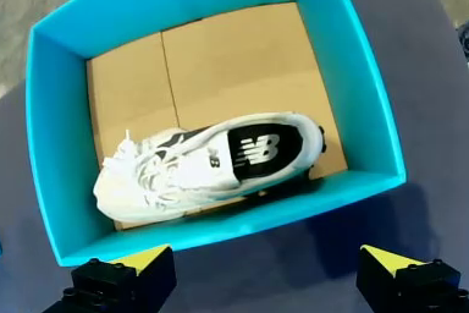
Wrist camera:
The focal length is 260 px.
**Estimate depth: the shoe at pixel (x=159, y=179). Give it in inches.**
9.7 in

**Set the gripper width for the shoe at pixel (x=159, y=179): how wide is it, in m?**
0.070 m

